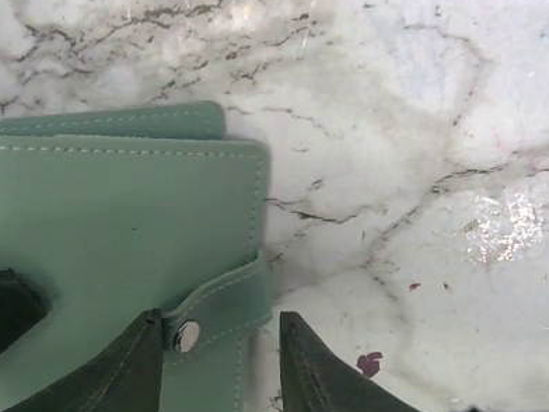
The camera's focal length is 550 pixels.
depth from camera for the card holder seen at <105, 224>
13.8 cm.
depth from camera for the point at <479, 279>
16.0 cm.
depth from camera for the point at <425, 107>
15.0 cm.
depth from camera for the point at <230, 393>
16.5 cm.
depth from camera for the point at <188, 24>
15.5 cm.
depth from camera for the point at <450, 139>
15.1 cm.
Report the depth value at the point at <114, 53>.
16.1 cm.
